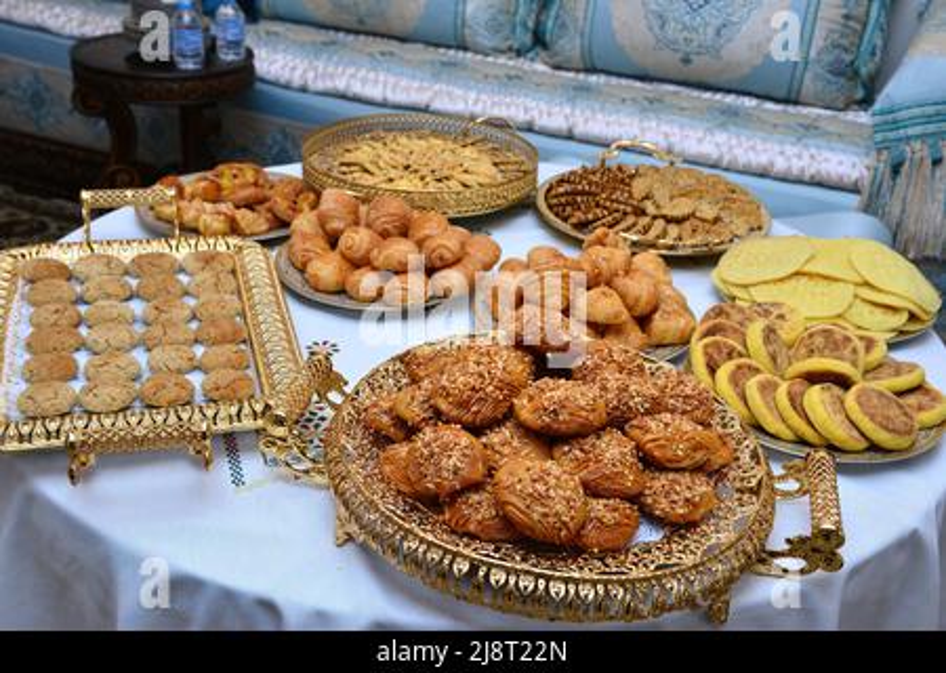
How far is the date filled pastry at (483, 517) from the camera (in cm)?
73.0
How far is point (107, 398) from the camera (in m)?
0.925
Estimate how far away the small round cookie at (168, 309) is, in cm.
108.7
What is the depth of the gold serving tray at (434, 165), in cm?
150.2
